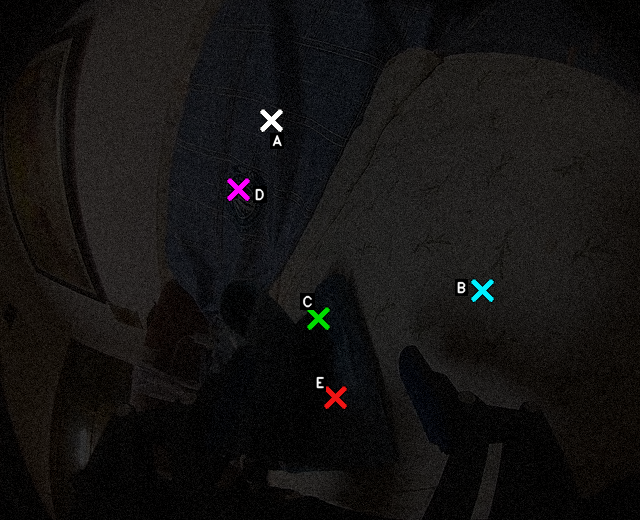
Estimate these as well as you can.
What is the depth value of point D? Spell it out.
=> Twenty-one inches.
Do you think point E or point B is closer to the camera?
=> Point B.
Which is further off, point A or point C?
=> Point A.
